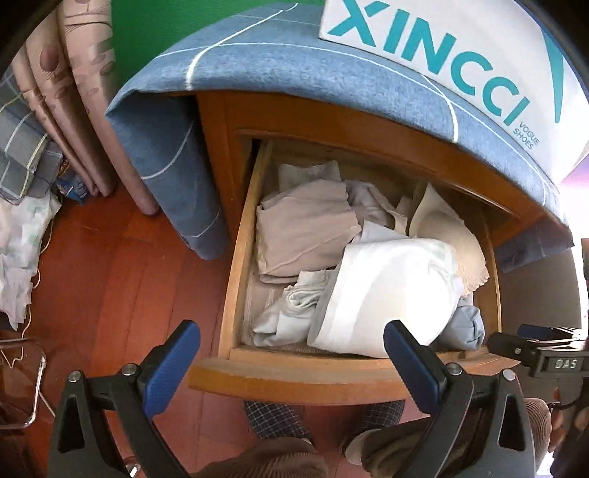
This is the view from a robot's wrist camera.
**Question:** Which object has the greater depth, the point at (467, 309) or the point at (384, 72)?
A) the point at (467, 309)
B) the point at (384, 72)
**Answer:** A)

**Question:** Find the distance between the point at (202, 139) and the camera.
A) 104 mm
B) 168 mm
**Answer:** B)

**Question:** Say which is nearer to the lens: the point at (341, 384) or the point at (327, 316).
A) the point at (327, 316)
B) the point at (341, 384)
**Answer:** B)

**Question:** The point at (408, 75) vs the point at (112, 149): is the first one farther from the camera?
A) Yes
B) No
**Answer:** B)

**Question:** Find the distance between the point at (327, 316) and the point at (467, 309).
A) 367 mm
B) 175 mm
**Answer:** B)

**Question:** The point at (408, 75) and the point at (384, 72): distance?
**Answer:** 14 mm

